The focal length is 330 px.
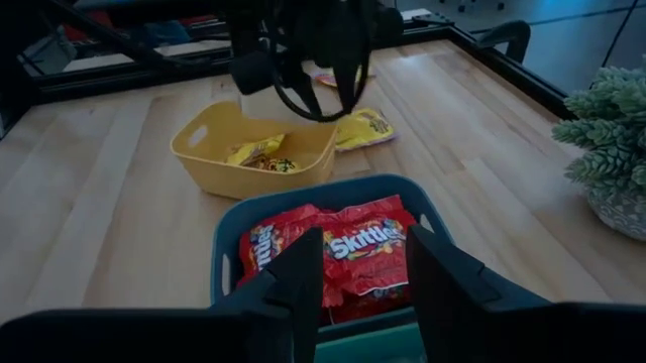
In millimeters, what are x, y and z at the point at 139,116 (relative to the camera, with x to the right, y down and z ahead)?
(-269, -97, 473)

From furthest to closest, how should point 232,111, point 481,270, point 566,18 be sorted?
1. point 566,18
2. point 232,111
3. point 481,270

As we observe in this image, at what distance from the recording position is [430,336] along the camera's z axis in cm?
8.2

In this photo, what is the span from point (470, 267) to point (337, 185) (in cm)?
18.6

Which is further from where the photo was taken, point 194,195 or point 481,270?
point 194,195

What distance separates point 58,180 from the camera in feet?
1.24

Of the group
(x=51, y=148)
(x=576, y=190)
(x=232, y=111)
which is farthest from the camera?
(x=51, y=148)

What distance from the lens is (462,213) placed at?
0.30m

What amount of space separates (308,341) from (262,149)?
267mm

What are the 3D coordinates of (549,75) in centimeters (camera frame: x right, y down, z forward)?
(153.6, -74.6, 223.5)

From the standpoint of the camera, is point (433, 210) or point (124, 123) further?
point (124, 123)

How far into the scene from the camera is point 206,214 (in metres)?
0.33

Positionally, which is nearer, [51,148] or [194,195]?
[194,195]

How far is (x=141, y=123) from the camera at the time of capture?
458 mm

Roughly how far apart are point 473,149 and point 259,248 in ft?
0.88

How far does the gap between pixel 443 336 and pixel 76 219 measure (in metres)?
0.38

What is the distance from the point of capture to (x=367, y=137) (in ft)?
1.26

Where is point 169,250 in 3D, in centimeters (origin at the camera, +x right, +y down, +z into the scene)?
(-14.1, 6.0, 29.6)

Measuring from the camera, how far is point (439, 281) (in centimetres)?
7.6

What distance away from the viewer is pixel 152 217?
0.33 m

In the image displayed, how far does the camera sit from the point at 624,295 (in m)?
0.24

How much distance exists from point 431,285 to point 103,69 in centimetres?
66.7

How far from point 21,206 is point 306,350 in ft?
1.39
